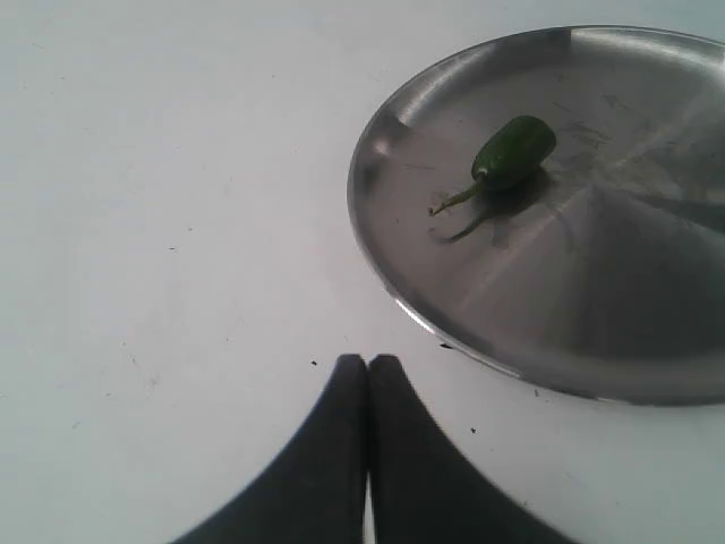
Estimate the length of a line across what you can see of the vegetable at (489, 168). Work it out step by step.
Physical size ~ 2.4 cm
Endpoints: (476, 155), (509, 188)
Size in pixels = sqrt((509 - 476)**2 + (188 - 155)**2) = 47 px
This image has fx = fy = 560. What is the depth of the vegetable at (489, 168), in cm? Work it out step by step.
Depth = focal length * physical size / size in pixels = 560 * 2.4 / 47 = 28.6 cm
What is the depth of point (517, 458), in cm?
20.8
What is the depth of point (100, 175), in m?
0.361
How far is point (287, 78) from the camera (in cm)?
41.1
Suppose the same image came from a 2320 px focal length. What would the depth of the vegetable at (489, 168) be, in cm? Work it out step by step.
Depth = focal length * physical size / size in pixels = 2320 * 2.4 / 47 = 118.5 cm
